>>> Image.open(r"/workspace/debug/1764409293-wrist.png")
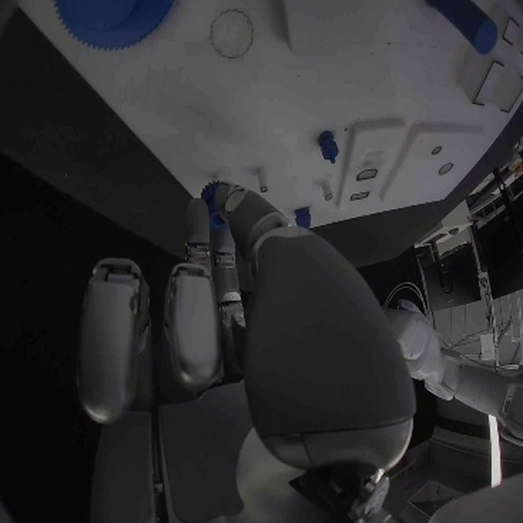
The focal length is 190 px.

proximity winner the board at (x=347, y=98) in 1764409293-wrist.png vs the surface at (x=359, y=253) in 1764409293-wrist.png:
The board at (x=347, y=98) in 1764409293-wrist.png.
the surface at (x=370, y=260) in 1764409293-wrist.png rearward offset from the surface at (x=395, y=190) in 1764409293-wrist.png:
339 mm.
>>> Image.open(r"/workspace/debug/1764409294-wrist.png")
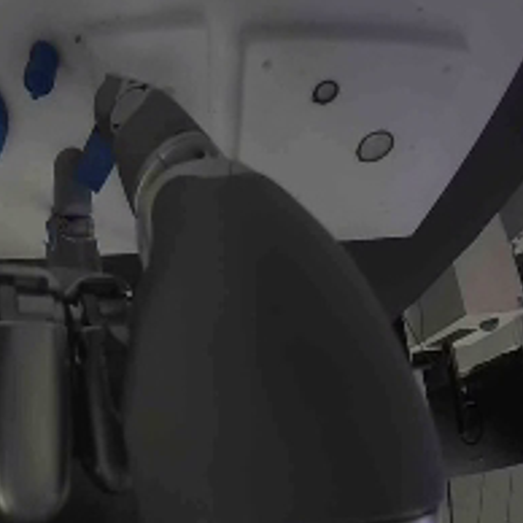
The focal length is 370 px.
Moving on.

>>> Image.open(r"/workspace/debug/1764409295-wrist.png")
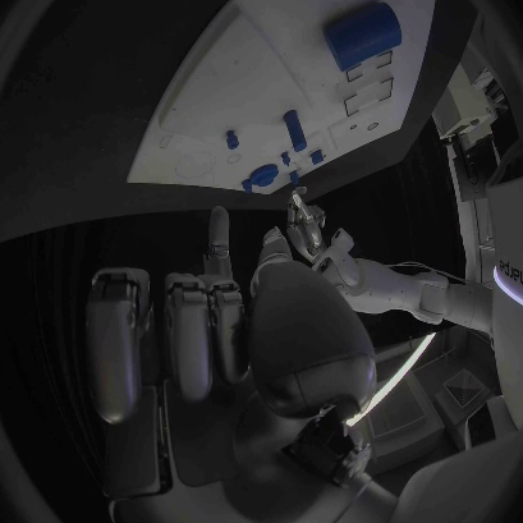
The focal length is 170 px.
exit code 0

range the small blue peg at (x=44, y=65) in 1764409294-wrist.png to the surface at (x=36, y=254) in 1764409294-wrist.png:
172 mm.
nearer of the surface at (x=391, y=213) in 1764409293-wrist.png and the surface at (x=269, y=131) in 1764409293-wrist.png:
The surface at (x=269, y=131) in 1764409293-wrist.png.
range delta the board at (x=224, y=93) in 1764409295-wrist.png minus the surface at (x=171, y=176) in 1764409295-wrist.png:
-112 mm.
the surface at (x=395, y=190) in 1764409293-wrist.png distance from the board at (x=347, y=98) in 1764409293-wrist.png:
156 mm.
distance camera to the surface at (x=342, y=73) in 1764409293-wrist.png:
96 mm.
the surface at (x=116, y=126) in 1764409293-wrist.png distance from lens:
102 mm.
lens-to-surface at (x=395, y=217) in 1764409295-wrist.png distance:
1065 mm.
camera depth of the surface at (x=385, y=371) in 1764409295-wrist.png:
1562 mm.
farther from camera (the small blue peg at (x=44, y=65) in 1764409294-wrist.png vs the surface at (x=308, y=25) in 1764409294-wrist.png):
The surface at (x=308, y=25) in 1764409294-wrist.png.
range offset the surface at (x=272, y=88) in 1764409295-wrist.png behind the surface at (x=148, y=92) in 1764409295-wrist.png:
29 mm.
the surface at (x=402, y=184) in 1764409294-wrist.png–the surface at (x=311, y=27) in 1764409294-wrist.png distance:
127 mm.
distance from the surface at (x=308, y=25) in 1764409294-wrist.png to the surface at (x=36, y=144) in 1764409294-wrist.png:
149 mm.
